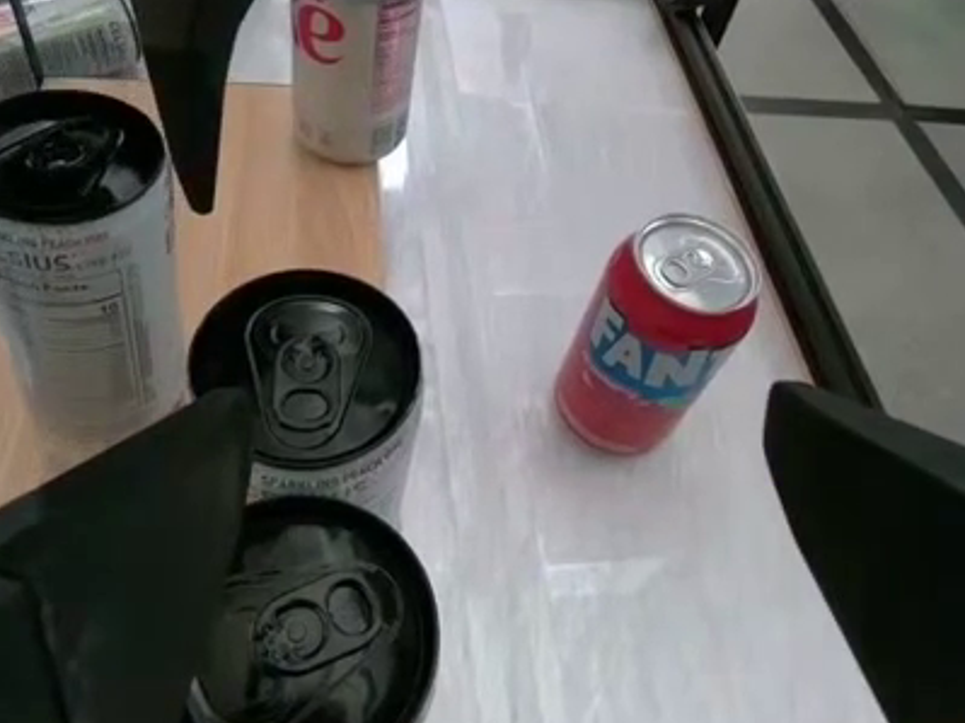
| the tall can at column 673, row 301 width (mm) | 59 |
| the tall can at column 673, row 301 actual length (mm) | 122 |
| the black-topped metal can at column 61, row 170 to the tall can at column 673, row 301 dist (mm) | 225 |
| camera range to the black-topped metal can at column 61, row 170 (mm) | 208 |
